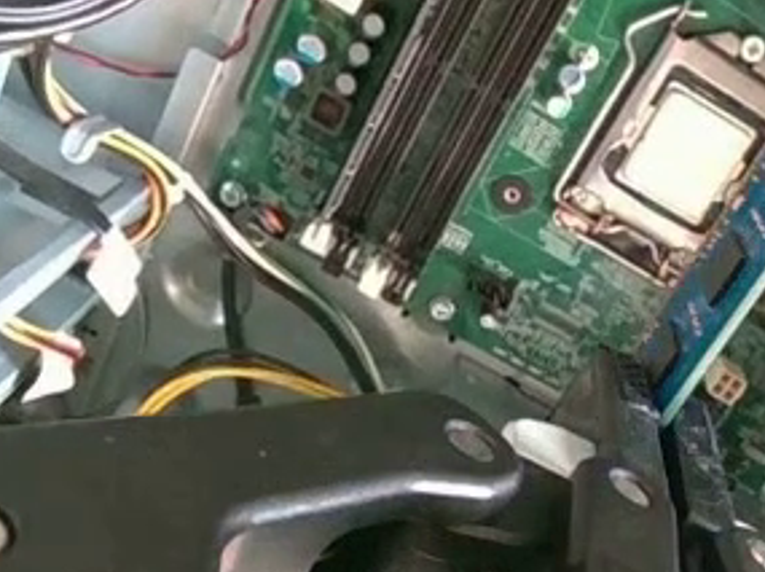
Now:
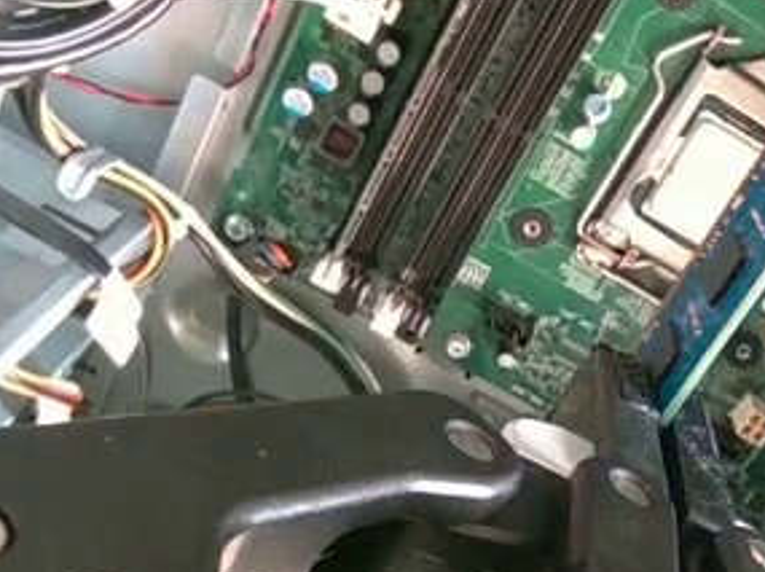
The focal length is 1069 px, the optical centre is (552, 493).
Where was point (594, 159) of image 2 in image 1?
[570, 128]
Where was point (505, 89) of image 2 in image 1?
[485, 60]
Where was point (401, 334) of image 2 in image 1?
[387, 296]
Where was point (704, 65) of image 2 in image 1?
[673, 38]
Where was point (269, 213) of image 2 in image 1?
[262, 180]
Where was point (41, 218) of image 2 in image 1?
[46, 177]
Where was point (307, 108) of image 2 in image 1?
[297, 79]
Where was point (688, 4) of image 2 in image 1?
out of view
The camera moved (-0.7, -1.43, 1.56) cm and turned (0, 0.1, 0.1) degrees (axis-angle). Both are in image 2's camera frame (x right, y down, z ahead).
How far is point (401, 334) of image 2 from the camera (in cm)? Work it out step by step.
Match in image 1: (387, 296)
Lens distortion: small
With the camera's turn undone = (387, 296) rotated by (0, -0.1, -0.1) degrees = (385, 296)
Parallax in y = 296 - 334 = -38 px
Pixels from centre = 296 - 493 = -197 px
Depth = (focal length · move down - pixels from centre · move ahead) / parallax = (1069 · (-1.43) - (-197) · 1.56) / (-38) = (-1528.67 - (-307.32)) / (-38) = -1221.35 / (-38) = 32.1 cm
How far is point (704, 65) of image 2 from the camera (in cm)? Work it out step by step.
Match in image 1: (673, 38)
Lens distortion: small
With the camera's turn undone = (673, 38) rotated by (0, -0.1, -0.1) degrees = (670, 38)
Parallax in x = 670 - 704 = -34 px
Pixels from centre = 670 - 552 = 118 px
Depth = (focal length · move right - pixels from centre · move ahead) / parallax = (1069 · (-0.7) - 118 · 1.56) / (-34) = (-748.3 - 184.08) / (-34) = -932.38 / (-34) = 27.4 cm
